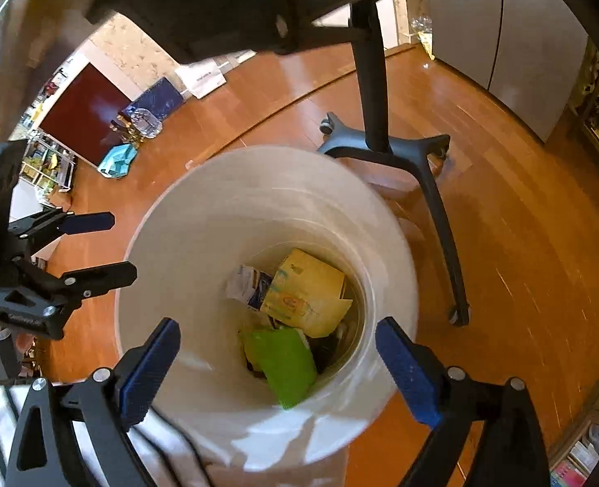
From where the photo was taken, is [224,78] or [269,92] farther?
[224,78]

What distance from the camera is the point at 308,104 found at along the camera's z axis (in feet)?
3.318

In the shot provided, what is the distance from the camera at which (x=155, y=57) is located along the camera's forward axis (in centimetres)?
113.2

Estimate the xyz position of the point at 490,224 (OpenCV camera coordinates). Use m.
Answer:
(0.594, -0.065, 0.627)

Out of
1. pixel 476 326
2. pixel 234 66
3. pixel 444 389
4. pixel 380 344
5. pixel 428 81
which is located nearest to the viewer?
pixel 444 389

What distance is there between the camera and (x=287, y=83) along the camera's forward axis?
46.03 inches

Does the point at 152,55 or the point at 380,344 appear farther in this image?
the point at 152,55

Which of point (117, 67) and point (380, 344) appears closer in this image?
point (380, 344)

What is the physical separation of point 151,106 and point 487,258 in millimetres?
2021

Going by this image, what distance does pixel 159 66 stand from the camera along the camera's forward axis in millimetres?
1203

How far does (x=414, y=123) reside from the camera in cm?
82.6

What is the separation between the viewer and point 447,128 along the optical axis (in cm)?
78.2

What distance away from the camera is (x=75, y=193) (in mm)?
1450

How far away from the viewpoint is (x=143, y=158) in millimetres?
1334

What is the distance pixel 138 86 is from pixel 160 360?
192.2 centimetres

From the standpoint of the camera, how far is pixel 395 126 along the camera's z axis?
84.0 cm

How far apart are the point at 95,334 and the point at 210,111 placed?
143.2cm

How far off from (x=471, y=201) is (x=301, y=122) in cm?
71.5

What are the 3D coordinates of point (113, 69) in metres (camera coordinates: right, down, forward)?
(-1.190, -1.184, 1.031)

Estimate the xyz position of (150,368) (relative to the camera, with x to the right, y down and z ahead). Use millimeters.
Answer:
(-53, 45, 72)

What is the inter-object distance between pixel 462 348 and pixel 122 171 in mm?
1979

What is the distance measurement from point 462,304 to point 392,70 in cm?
109.9

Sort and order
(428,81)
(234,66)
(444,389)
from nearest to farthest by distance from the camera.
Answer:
(444,389) → (428,81) → (234,66)
